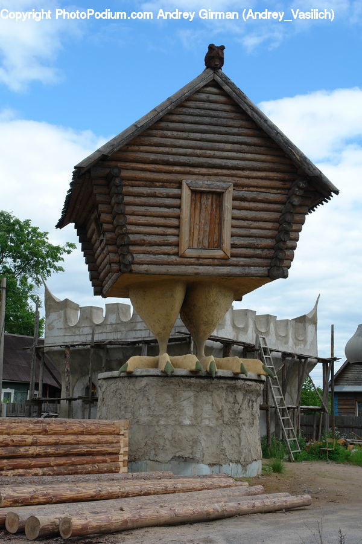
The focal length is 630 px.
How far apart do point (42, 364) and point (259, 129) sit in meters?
17.4

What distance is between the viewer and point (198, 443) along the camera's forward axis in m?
10.5

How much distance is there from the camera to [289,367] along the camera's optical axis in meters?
25.6

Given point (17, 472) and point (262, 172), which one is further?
point (262, 172)

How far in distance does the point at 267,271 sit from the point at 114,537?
5.31 metres

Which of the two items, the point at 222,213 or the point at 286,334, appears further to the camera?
the point at 286,334

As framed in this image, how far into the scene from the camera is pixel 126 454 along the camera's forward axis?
10.3 metres

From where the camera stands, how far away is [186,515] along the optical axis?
291 inches

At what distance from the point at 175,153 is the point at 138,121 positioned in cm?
79

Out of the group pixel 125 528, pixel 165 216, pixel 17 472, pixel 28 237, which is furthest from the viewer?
pixel 28 237

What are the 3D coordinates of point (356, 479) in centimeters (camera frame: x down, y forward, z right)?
(417, 1275, 354)

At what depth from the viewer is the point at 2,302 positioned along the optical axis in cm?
2370

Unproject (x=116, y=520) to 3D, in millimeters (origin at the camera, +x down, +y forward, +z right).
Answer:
(2607, 6664, -676)

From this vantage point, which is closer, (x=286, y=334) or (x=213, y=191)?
(x=213, y=191)

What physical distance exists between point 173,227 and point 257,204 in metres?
1.53

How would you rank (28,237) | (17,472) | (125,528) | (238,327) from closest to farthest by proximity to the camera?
(125,528) < (17,472) < (238,327) < (28,237)

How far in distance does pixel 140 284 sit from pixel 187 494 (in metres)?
3.79

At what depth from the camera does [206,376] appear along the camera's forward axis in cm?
1075

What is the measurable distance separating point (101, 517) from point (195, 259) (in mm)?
4764

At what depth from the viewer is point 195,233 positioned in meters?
10.4

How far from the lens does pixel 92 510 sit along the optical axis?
22.1 ft

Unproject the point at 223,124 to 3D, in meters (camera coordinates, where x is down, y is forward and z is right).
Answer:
(-2.48, 10.70, 0.72)

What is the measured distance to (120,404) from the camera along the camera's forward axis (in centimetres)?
1113
